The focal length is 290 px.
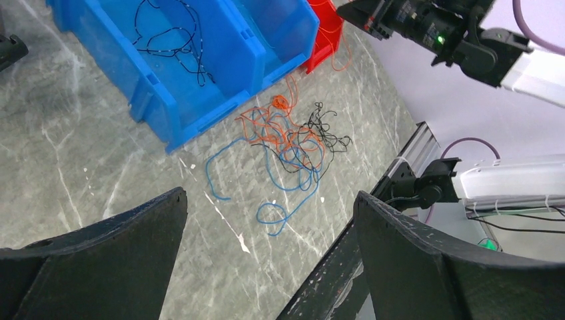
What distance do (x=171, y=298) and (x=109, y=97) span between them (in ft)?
0.874

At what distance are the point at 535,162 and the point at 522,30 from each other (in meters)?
0.203

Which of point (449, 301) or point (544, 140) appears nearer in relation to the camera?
point (449, 301)

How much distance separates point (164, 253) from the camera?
12.1cm

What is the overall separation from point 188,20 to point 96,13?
0.500ft

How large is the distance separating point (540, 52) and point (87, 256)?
0.505 meters

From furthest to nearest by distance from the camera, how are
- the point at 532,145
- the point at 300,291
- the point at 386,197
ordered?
the point at 532,145, the point at 386,197, the point at 300,291

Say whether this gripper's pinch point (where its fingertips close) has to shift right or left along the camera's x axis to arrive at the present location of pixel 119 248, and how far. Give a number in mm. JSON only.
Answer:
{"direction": "left", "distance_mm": 43}

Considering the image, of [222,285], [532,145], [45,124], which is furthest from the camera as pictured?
[532,145]

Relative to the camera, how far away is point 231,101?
0.402m

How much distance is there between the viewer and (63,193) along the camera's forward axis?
0.317 metres

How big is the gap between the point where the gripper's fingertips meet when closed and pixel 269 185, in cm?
32.6

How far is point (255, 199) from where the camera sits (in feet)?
1.488

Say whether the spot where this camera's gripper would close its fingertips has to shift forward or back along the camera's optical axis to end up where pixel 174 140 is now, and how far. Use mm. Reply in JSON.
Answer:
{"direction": "forward", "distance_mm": 187}

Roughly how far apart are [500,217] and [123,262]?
985 mm

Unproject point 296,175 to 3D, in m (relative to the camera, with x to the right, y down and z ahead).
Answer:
(0.027, 0.023, 0.511)

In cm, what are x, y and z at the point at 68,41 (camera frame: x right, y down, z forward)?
(-26.5, -14.9, 35.3)

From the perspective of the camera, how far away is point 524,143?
0.692 m

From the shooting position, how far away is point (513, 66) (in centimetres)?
37.6

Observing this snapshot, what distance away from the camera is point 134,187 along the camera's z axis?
14.12 inches

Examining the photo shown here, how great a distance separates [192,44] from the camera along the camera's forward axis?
431 millimetres

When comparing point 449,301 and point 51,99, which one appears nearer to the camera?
point 449,301

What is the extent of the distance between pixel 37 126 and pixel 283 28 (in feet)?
1.260

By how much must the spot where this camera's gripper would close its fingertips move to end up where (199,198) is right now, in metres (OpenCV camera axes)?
(-0.109, 0.034, 0.254)

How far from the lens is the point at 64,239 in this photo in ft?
0.263

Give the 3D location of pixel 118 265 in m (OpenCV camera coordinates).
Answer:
(-0.050, 0.031, 0.086)

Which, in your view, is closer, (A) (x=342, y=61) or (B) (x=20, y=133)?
(B) (x=20, y=133)
